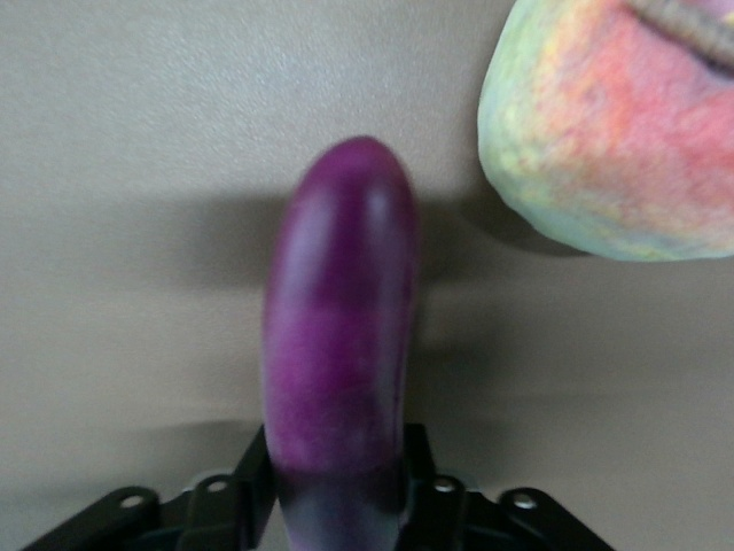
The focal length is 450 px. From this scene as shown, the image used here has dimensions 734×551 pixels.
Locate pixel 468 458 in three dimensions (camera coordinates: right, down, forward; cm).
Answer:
(3.7, 6.8, 16.9)

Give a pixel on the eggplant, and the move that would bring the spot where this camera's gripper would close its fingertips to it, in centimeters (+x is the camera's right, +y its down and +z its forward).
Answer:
(342,333), offset (0.4, -5.0, -5.8)

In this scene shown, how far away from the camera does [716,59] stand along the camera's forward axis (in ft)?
0.280

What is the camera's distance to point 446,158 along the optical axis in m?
0.138

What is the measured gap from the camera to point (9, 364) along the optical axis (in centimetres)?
14.5

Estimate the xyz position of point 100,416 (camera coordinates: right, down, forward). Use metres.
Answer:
(-0.094, 0.047, 0.153)

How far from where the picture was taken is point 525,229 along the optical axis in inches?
5.73

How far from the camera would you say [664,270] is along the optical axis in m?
0.154

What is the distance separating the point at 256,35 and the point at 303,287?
2.92 inches

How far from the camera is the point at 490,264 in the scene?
0.487 ft

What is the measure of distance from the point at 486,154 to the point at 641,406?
0.119 m

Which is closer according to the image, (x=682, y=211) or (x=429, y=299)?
(x=682, y=211)

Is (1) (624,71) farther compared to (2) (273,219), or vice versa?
(2) (273,219)

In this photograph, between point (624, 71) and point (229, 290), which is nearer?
point (624, 71)

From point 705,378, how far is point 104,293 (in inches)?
8.53

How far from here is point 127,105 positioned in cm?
12.7

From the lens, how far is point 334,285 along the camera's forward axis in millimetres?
105

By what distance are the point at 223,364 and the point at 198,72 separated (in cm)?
9.1
